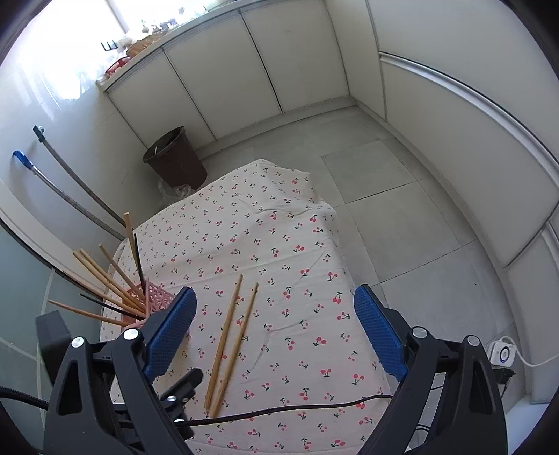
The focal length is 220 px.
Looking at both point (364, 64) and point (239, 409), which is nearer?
point (239, 409)

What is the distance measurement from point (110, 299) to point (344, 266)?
0.385 m

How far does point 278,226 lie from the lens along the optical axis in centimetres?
39.4

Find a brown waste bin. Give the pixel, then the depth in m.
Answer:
(176, 161), 0.898 m

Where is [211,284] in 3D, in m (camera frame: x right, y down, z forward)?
(-0.116, 0.095, 0.370)

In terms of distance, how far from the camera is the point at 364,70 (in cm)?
68.1

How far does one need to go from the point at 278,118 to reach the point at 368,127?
0.489 metres

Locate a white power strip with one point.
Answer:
(501, 354)

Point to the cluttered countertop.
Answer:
(140, 46)

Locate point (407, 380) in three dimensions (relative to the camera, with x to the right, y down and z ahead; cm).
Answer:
(4.2, 4.7, 4.6)

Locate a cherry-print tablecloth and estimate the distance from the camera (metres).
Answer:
[266, 245], 0.378 metres

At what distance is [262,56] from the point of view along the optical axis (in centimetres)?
78.0

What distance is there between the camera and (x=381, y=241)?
57.8cm

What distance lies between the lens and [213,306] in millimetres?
343

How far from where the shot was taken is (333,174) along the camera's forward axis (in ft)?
2.604

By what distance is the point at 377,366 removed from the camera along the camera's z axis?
0.705 feet

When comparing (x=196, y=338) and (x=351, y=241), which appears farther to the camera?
(x=351, y=241)

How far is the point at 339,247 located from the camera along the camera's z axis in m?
0.365

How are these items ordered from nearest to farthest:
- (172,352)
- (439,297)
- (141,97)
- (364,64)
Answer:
(172,352), (439,297), (364,64), (141,97)

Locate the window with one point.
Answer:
(70, 42)

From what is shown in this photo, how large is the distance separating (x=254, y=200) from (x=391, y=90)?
0.668 metres

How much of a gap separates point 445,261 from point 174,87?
132.6 centimetres
